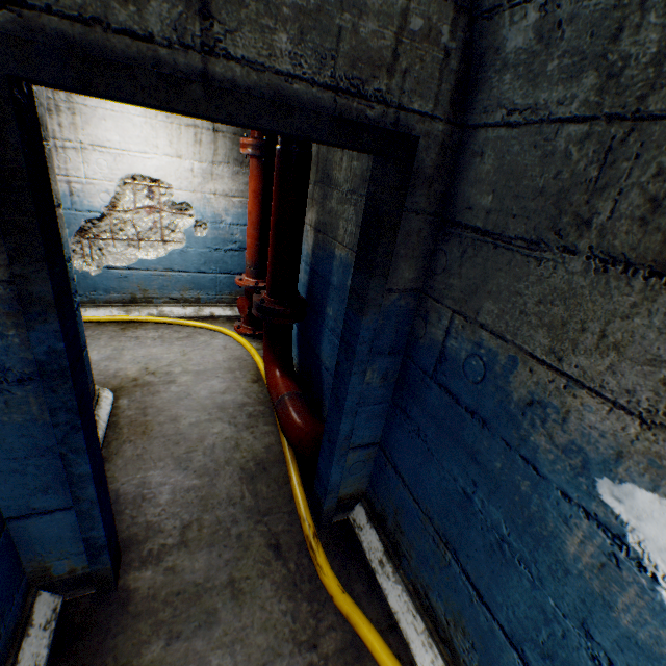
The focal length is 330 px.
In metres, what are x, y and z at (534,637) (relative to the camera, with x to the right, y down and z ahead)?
(0.67, 1.02, 1.12)

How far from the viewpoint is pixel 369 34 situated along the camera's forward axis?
104 cm

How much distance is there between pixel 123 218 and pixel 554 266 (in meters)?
4.29

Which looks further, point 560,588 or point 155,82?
point 560,588

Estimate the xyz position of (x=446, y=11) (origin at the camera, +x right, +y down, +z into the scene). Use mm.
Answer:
(374, -1054, 1093)

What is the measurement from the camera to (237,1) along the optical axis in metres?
0.89

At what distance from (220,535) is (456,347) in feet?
5.78

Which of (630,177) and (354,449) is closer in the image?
(630,177)

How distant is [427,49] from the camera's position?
1121 millimetres

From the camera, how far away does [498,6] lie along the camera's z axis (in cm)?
104

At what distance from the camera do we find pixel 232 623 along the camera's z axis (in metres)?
1.62

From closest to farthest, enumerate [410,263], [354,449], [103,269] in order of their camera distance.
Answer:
[410,263] → [354,449] → [103,269]

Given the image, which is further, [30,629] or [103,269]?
[103,269]

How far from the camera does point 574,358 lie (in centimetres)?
97

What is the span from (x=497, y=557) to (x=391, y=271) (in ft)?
3.89

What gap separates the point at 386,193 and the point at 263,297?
184 centimetres

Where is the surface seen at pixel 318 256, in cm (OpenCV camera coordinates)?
(-12, -63, 274)

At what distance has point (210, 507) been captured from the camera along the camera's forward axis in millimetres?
2141

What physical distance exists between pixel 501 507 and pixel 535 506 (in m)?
0.15

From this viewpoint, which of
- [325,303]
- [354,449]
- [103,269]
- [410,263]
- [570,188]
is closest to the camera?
[570,188]

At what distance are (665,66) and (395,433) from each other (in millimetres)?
1620

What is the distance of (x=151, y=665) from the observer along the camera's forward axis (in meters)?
1.45

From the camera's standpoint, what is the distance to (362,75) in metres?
1.08
